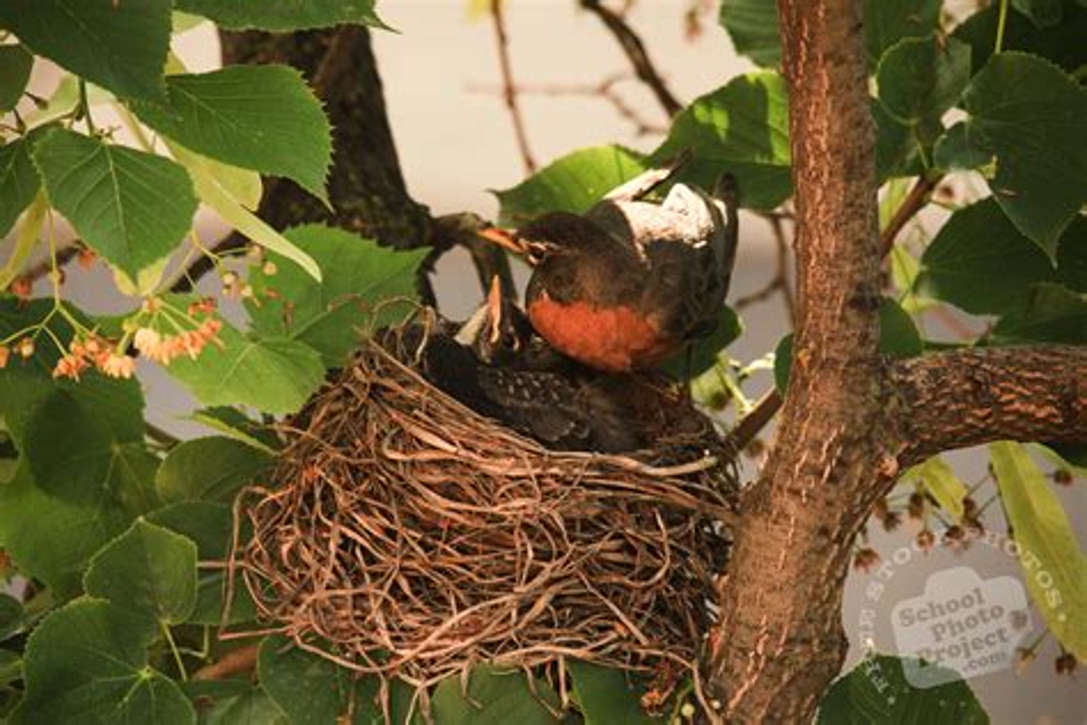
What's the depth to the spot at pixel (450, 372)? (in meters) 1.29 meters
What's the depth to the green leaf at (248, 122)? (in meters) 1.08 meters
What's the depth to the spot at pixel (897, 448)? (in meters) 1.16 meters
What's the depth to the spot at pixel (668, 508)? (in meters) 1.25 meters
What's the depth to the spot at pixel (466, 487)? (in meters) 1.23 meters
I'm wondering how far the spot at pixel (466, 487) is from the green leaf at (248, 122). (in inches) 9 inches
